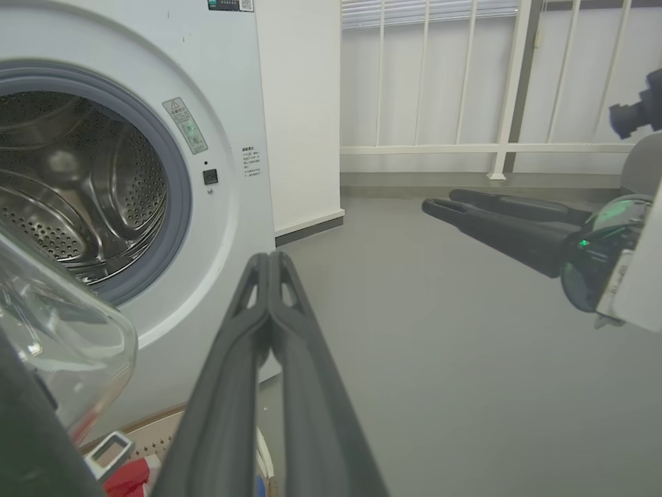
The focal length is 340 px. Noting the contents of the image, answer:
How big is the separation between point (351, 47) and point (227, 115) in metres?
1.459

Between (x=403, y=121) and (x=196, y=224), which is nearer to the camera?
(x=196, y=224)

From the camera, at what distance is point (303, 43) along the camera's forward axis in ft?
3.717

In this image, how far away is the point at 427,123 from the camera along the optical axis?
184.9cm

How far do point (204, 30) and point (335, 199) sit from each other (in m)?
1.094

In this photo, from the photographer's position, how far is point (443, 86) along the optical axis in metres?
1.728

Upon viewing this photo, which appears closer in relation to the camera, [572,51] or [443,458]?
[443,458]

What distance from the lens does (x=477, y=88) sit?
170.8 cm

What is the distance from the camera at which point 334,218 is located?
5.009 ft

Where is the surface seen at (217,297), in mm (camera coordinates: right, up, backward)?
(-200, -86, -575)

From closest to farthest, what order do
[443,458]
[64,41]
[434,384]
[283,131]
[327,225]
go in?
1. [64,41]
2. [443,458]
3. [434,384]
4. [283,131]
5. [327,225]

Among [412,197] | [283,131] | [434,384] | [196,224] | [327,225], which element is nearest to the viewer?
[196,224]

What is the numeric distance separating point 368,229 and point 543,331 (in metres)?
0.715

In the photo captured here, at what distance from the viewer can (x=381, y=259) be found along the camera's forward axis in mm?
1242

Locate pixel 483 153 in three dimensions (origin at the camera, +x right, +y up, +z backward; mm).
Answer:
(802, 507, -1893)

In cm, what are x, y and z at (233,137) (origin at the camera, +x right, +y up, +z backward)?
(-14.7, 16.8, -48.9)

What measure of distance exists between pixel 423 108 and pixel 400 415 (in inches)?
62.11

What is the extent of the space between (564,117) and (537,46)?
0.348m

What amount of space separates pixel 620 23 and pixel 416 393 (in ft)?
5.666

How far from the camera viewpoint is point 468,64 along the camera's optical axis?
1650 mm

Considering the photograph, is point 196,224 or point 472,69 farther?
point 472,69

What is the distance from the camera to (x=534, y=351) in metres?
0.854

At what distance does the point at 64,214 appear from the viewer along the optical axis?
43.8cm
